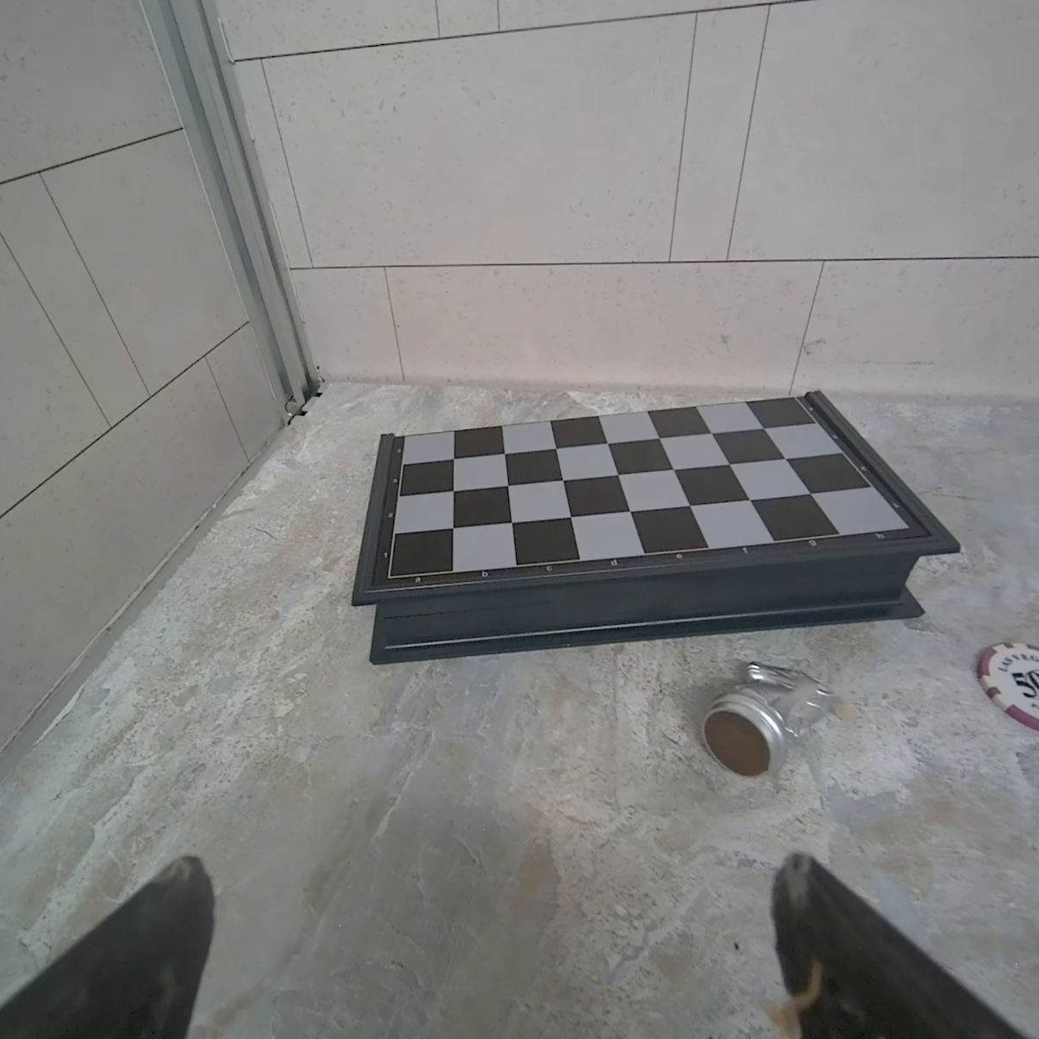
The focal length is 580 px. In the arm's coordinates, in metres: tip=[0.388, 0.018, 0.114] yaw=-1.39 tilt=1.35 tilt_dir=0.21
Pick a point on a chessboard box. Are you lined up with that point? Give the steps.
Chessboard box: pixel (791, 582)
Spot straight below the gripper: below the picture
Gap right in the picture ~ 0.127 m
Gap up in the picture ~ 0.144 m
Picture right, in the arm's axes = (cos(yaw), sin(yaw)) = (cos(-1.39), sin(-1.39)) = (0.180, -0.984)
Picture up, in the arm's axes = (-sin(yaw), cos(yaw)) = (0.984, 0.180)
Move = gap right * picture right + gap up * picture up = 0.127 * (0.180, -0.984) + 0.144 * (0.984, 0.180) = (0.165, -0.099) m
Goal = tip + move = (0.388, 0.018) + (0.165, -0.099) = (0.553, -0.081) m
Distance to move = sqrt(0.165**2 + (-0.099)**2) = 0.192 m
Lined up (within 0.02 m)? 0.192 >= 0.02, so no
